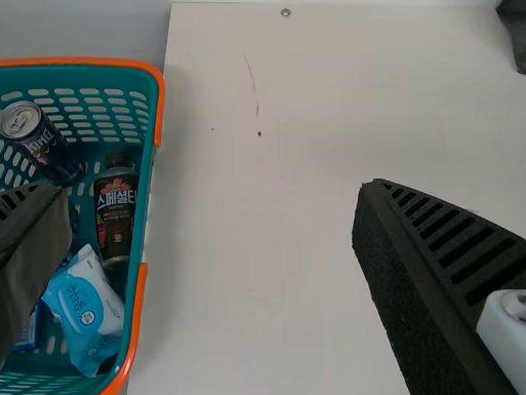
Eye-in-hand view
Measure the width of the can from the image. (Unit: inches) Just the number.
2.0
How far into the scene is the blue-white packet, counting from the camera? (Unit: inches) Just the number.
19.0
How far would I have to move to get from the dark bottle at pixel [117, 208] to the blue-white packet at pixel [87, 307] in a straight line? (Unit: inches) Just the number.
4.9
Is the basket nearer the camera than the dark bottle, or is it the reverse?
basket
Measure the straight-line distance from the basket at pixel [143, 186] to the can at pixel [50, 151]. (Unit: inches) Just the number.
7.9
